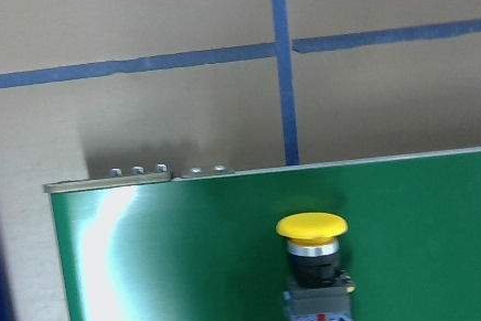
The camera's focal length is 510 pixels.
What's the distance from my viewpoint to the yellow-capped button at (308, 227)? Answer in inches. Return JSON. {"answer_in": 11.8}
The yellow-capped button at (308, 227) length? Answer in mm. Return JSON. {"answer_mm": 41}
